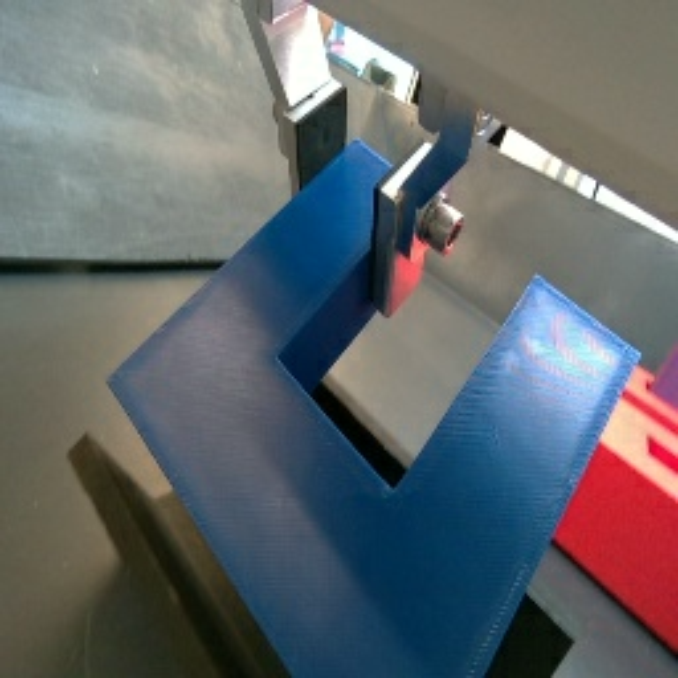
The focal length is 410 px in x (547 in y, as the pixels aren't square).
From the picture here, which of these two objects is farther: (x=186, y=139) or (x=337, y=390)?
(x=186, y=139)

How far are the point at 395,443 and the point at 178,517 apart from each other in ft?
0.26

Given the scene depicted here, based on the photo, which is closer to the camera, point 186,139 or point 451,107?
point 451,107

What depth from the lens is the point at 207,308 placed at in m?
0.12

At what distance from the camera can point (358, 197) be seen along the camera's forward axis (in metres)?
0.13

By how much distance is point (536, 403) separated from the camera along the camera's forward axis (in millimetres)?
102

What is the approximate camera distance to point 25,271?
0.23m

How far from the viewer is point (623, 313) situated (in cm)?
45.6

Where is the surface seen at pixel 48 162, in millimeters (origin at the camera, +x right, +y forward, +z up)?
(-165, 239, 77)

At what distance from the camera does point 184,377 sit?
10.8cm

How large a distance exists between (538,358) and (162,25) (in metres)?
0.34

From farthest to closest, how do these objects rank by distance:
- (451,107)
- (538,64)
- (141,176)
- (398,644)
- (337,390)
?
(141,176)
(337,390)
(451,107)
(398,644)
(538,64)

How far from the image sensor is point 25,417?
0.16 m

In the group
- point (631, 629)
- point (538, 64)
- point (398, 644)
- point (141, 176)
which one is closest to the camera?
point (538, 64)

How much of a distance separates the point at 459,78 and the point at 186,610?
97mm

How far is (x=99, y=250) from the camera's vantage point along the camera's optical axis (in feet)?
0.82

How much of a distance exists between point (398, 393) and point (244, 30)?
0.31 metres

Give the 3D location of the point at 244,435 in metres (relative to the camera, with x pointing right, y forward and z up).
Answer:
(-0.021, 0.100, -0.018)

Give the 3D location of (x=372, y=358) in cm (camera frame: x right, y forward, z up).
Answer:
(3.1, 31.6, -1.2)

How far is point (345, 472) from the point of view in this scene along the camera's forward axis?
0.315 ft

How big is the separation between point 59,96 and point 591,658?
14.34 inches

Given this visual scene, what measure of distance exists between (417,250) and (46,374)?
0.16 m

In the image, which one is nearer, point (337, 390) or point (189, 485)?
point (189, 485)
